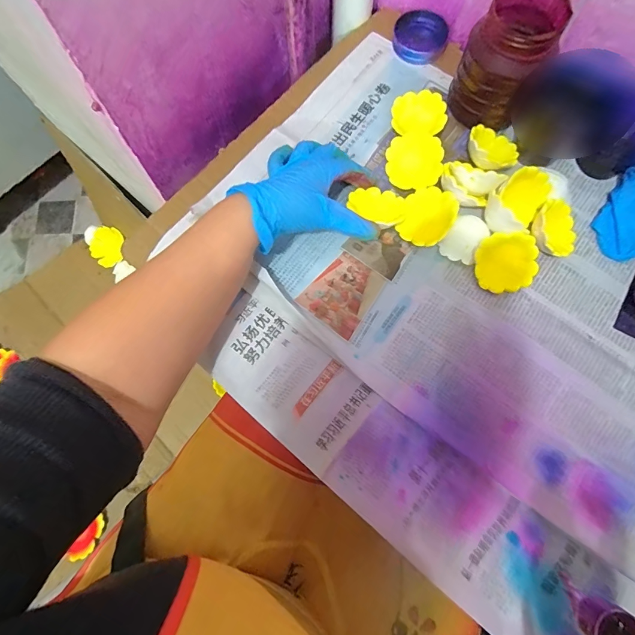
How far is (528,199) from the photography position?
1.237 ft

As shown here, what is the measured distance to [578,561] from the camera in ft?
1.05

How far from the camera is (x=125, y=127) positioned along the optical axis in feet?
1.25

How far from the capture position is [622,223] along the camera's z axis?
1.255 feet

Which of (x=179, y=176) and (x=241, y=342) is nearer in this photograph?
(x=241, y=342)

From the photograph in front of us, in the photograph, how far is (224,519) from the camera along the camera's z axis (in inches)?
15.57

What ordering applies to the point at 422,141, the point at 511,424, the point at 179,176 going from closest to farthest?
1. the point at 511,424
2. the point at 422,141
3. the point at 179,176

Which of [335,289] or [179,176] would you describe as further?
[179,176]

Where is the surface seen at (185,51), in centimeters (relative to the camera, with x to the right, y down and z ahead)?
(-13.2, -26.7, 37.8)

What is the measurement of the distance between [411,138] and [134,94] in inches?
11.02

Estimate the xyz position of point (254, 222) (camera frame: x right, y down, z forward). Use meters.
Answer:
(-0.051, -0.077, 0.307)

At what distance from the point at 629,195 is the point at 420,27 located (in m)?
0.31

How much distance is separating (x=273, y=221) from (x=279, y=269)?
0.233 ft

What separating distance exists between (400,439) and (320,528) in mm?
191

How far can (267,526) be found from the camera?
0.41 metres

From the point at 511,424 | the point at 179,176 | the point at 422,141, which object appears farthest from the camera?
the point at 179,176

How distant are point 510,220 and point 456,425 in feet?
0.64

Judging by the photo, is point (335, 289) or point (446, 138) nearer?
point (335, 289)

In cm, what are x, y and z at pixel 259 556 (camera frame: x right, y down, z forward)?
(-6.2, 25.5, 40.3)

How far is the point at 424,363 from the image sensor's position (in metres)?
0.36

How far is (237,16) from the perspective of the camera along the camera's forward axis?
398mm

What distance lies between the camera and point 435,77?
454 millimetres

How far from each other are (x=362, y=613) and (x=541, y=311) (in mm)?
364
